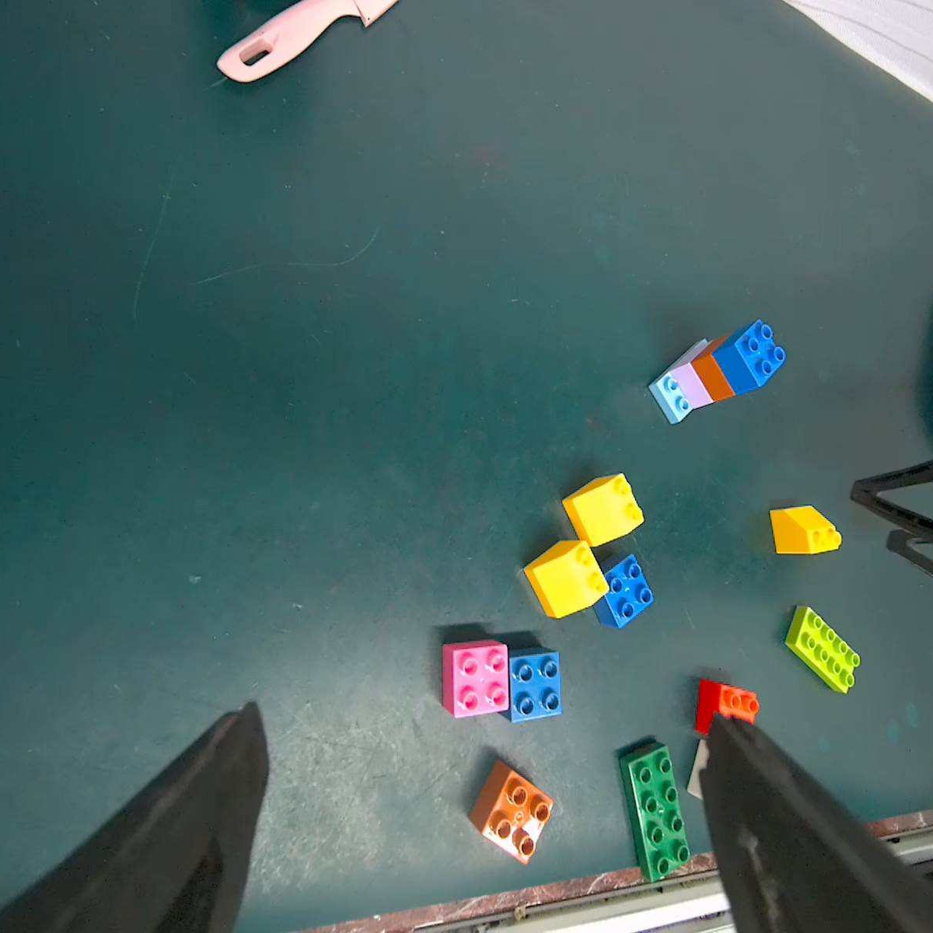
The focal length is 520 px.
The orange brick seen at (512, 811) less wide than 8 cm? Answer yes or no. yes
